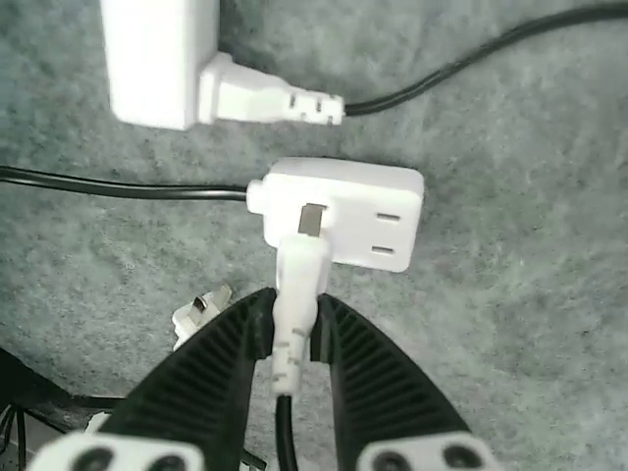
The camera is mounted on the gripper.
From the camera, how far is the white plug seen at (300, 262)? Roughly 119 mm.
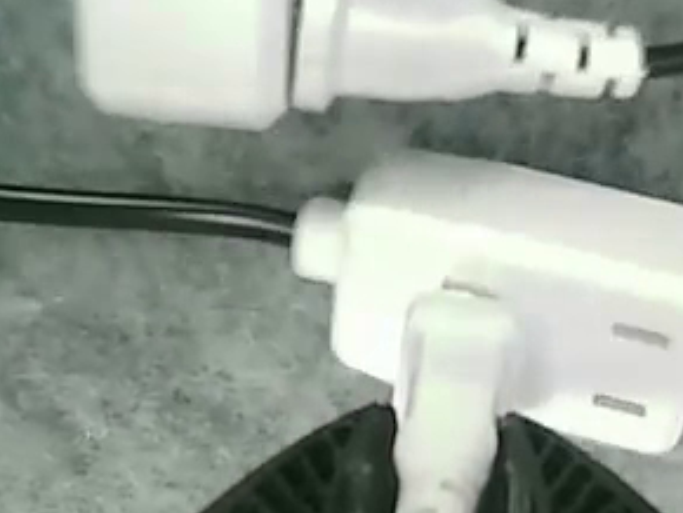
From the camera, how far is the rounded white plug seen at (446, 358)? Roughly 127 mm.
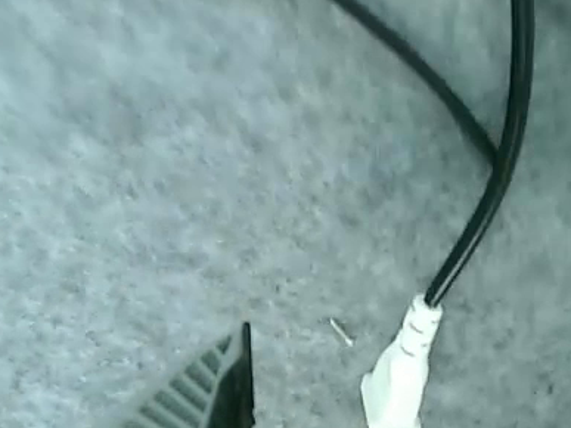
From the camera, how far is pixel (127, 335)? Roughly 191 mm.
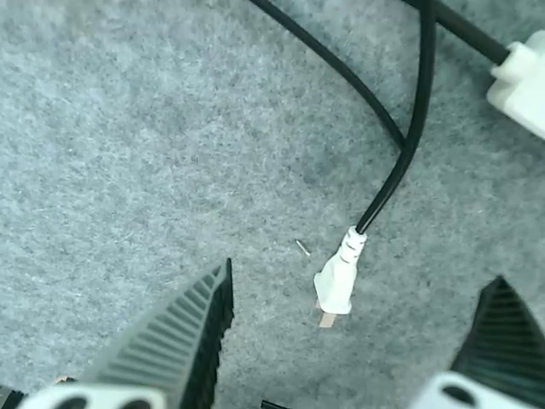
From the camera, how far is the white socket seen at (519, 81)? Roughly 125 mm.
